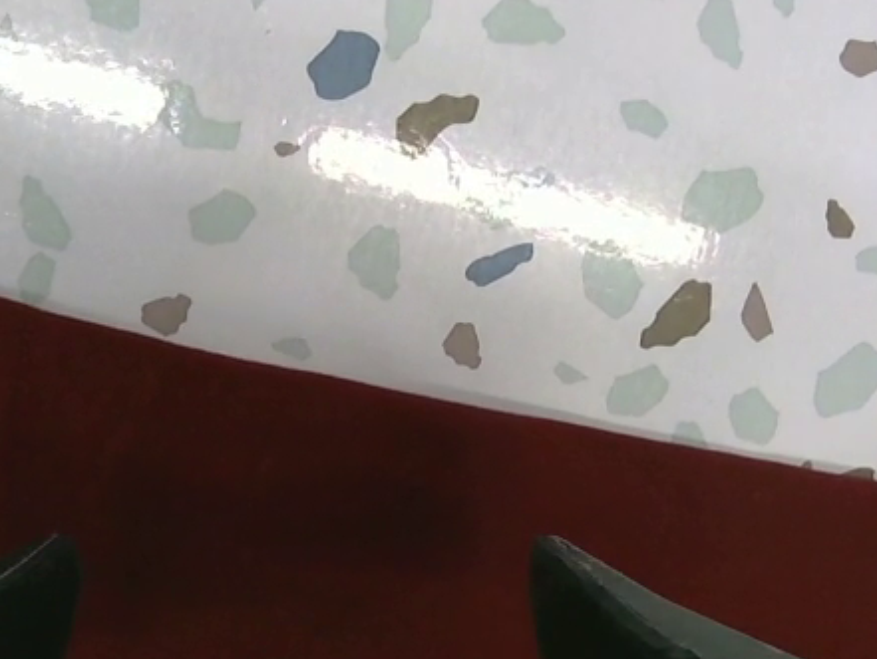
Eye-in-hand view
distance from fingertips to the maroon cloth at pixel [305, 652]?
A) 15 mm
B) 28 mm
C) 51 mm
C)

